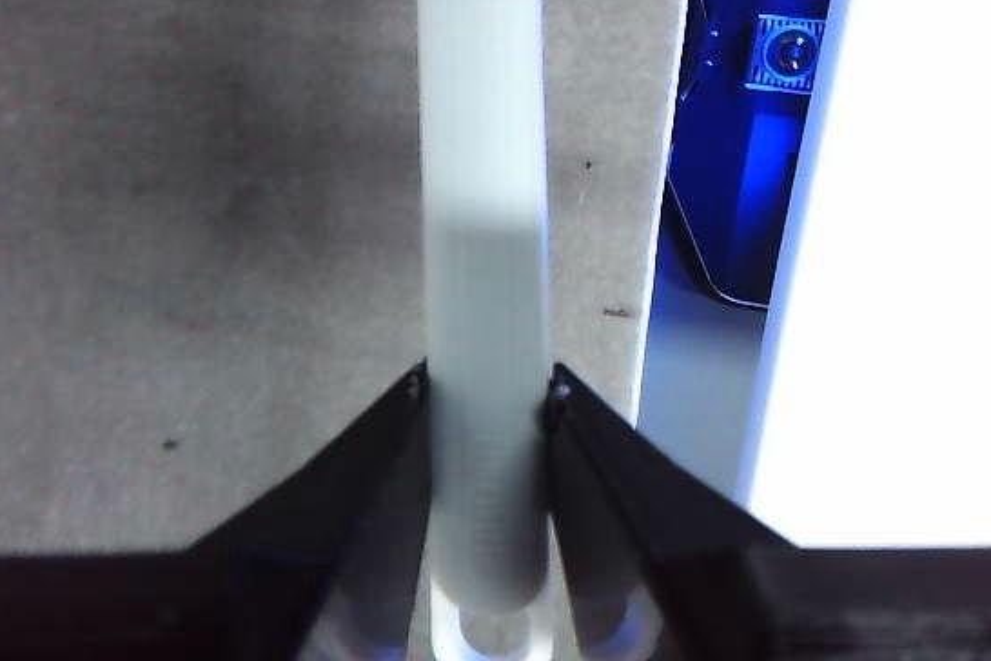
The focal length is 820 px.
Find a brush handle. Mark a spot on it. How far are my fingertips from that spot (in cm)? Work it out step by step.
Where the fingertips would meet: pixel (488, 392), depth ≈ 13.3 cm
Brush handle: pixel (483, 169), depth ≈ 11.4 cm
Ahead = object depth - fingertip depth = 11.4 - 13.3 = -1.9 cm
Right of the fingertips ≈ -0.1 cm
Down from the fingertips ≈ -3.5 cm
Distance = √(ahead² + right² + down²) = √((-1.9)² + (-0.1)² + (-3.5)²) = 4.0 cm
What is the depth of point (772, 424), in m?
0.26
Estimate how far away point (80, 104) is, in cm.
27.1
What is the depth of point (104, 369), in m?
0.28
